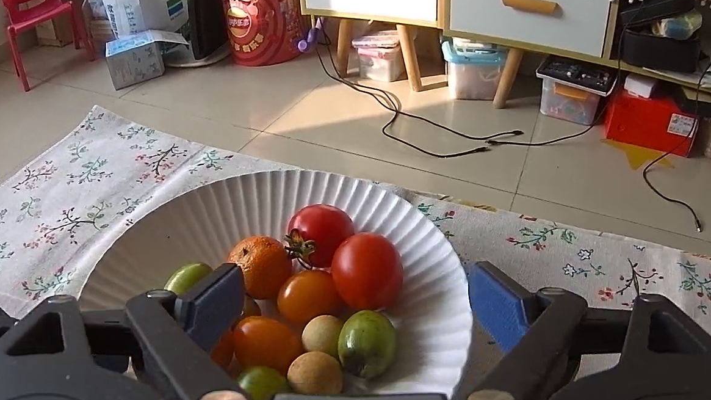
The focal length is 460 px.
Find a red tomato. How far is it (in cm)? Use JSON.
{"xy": [367, 271], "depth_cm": 21.0}
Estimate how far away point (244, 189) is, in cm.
28.6
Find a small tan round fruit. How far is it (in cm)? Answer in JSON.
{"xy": [313, 373], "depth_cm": 18.1}
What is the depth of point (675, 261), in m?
0.242
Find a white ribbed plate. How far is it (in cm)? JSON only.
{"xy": [198, 227], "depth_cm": 26.9}
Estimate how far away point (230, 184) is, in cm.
28.8
